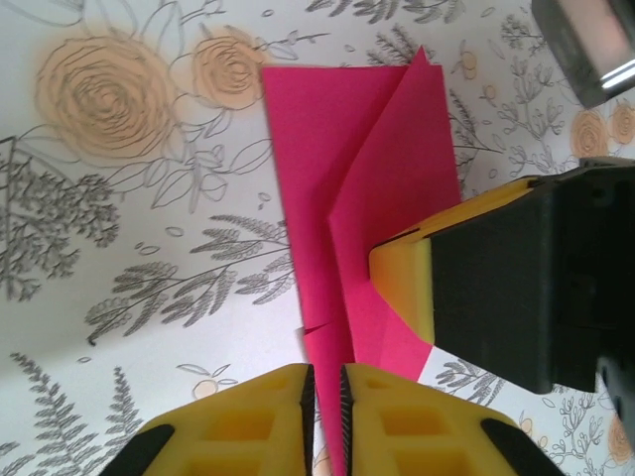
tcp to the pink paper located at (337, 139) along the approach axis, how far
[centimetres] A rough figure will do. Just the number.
9
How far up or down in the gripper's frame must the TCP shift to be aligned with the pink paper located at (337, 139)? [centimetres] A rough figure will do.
up: 4
